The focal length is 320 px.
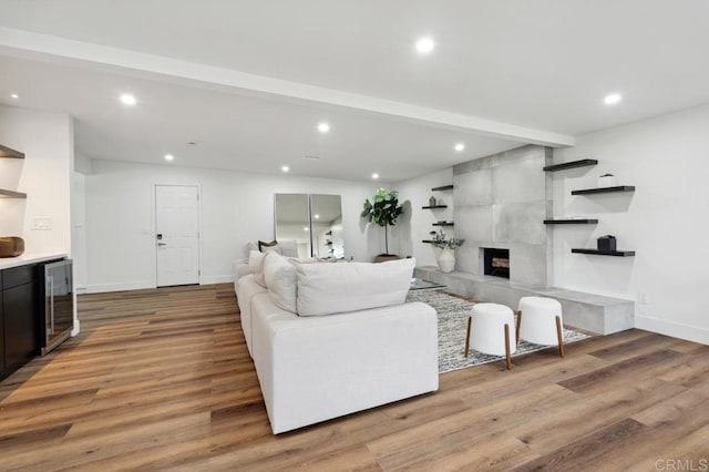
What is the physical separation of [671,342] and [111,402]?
4952 mm

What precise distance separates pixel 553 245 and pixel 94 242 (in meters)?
7.65

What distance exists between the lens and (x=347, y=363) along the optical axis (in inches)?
74.8

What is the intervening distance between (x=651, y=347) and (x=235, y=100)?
4.71 metres

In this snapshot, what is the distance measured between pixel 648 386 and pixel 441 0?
2982 mm

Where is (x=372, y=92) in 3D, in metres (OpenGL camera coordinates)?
(0.17, 1.31, -2.89)

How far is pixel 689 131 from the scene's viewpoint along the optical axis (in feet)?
10.6

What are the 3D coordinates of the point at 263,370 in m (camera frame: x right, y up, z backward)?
(-0.59, -0.86, -2.03)

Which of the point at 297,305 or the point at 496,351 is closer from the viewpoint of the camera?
the point at 297,305

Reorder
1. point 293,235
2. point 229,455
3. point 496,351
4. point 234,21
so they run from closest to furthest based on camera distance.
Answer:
point 229,455 → point 234,21 → point 496,351 → point 293,235

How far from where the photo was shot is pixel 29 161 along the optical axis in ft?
10.5

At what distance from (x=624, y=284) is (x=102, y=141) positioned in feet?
23.3

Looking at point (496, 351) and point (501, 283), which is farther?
point (501, 283)

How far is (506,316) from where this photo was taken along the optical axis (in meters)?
2.66

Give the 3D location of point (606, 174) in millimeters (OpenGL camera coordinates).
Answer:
(3087, 753, -3877)

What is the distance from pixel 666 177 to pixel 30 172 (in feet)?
21.9

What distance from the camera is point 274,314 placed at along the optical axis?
80.0 inches

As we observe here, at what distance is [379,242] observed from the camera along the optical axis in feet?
27.8

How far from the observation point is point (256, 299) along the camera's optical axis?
2469mm

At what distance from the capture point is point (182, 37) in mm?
2055

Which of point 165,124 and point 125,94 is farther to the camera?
point 165,124

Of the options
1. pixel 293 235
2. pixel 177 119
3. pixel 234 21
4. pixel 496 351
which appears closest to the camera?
pixel 234 21

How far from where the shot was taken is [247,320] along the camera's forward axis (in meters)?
2.88
